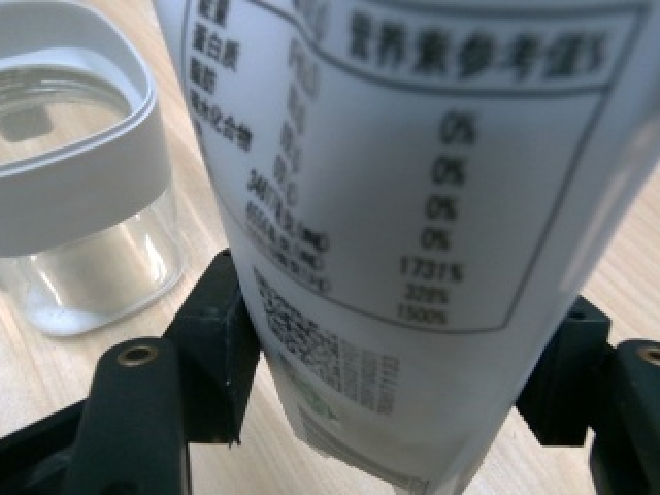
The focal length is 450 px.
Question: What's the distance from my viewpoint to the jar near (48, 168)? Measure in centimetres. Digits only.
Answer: 11.8

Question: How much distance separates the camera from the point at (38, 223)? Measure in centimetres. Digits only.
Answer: 13.1

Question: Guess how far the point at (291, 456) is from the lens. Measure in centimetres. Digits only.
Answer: 18.3

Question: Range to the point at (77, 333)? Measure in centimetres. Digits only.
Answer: 19.2

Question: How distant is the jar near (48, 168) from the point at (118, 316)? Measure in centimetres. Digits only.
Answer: 9.8

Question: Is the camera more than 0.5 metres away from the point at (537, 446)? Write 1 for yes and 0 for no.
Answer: 0

